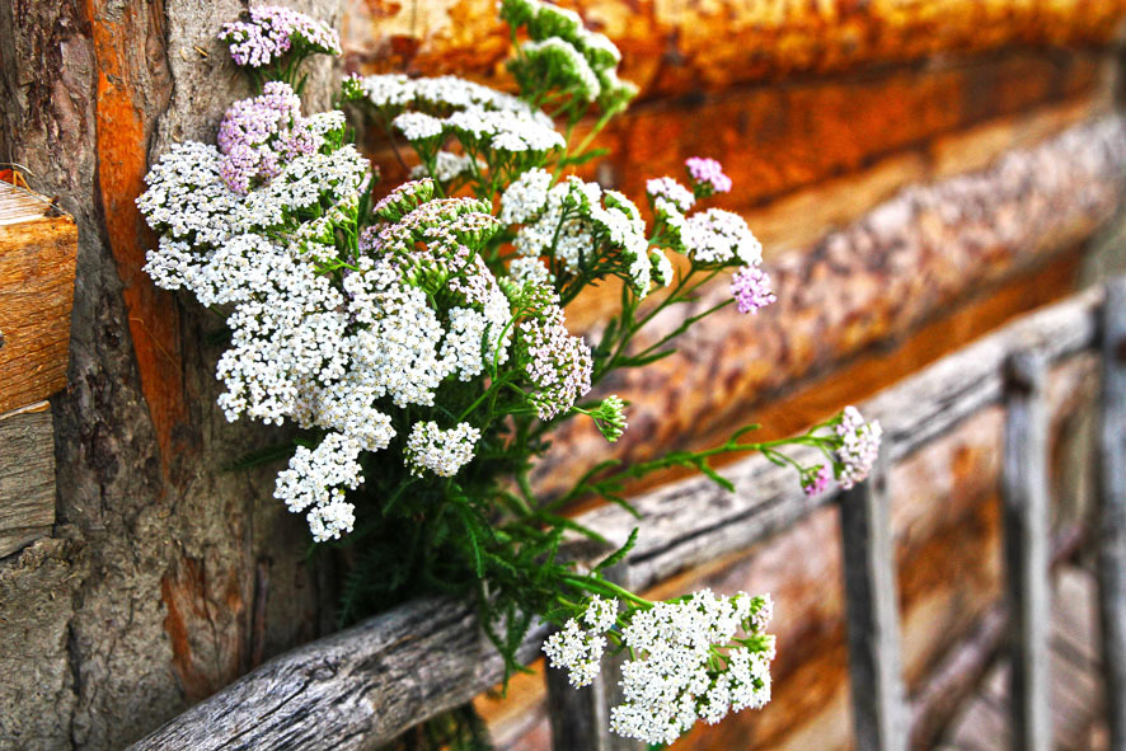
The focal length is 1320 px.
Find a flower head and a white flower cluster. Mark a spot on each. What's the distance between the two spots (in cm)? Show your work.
Flower head: at (554, 362), depth ≈ 66.2 cm
White flower cluster: at (332, 314), depth ≈ 66.0 cm
Difference across the image ≈ 11.4 cm
Depth difference = 66.2 - 66.0 = 0.2 cm
Distance = √(difference across the image² + depth difference²) = √(11.4² + 0.2²) = 11.4 cm
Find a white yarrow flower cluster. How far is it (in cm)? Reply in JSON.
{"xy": [460, 112], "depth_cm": 76.9}
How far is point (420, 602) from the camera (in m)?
0.81
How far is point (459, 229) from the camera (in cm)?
65.9
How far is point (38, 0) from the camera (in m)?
0.66
